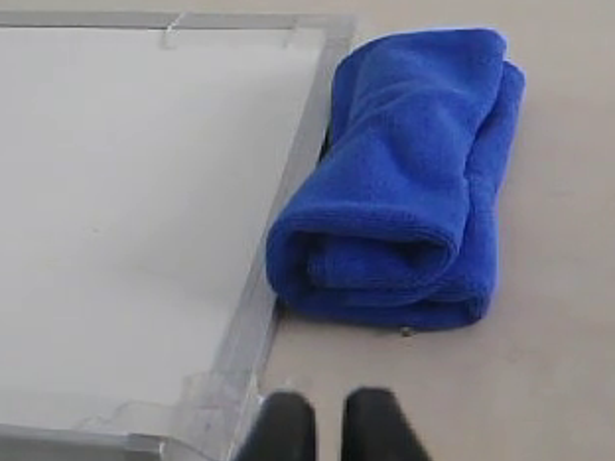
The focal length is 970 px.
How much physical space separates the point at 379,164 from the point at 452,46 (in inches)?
3.71

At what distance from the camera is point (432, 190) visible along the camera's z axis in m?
0.34

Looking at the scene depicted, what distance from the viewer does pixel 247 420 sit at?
0.33 m

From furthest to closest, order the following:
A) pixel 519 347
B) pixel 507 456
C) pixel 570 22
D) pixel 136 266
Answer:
pixel 570 22
pixel 136 266
pixel 519 347
pixel 507 456

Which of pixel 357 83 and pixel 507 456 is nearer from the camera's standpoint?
pixel 507 456

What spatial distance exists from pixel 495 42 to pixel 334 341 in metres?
0.15

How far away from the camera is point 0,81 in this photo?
525mm

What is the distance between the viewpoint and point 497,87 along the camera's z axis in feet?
1.32

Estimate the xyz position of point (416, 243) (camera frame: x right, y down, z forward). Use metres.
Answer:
(0.038, 0.004, 0.338)

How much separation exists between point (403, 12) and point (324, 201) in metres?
0.24

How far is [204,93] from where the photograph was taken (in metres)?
0.49

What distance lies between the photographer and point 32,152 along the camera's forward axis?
47.0cm

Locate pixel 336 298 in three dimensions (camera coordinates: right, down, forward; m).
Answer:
(0.010, 0.025, 0.355)

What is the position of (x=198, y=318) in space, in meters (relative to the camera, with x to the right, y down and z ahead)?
(-0.042, 0.033, 0.372)

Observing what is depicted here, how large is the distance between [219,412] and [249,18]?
0.28 m

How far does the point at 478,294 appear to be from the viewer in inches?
13.36

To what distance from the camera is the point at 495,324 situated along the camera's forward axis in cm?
35.2

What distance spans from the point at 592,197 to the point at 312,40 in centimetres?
19.0

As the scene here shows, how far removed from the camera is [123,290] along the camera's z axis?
388mm

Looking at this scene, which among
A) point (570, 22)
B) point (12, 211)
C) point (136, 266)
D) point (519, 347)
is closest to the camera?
point (519, 347)

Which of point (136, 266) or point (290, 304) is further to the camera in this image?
point (136, 266)

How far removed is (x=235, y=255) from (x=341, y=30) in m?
0.18
